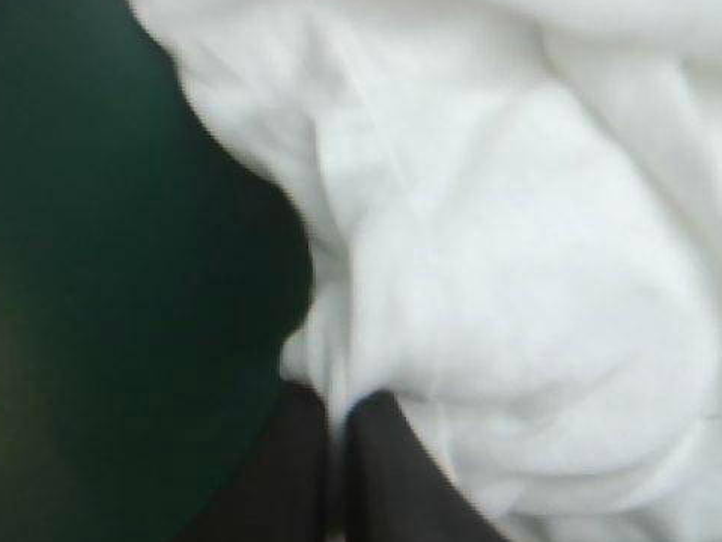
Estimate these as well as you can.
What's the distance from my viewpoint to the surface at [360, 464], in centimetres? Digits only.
9
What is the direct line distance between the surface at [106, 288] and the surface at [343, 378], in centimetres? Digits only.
9
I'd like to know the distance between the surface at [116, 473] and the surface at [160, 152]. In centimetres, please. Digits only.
8
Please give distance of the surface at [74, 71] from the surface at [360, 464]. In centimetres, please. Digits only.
12
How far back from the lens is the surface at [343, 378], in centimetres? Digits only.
11
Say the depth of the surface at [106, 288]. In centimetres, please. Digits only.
18
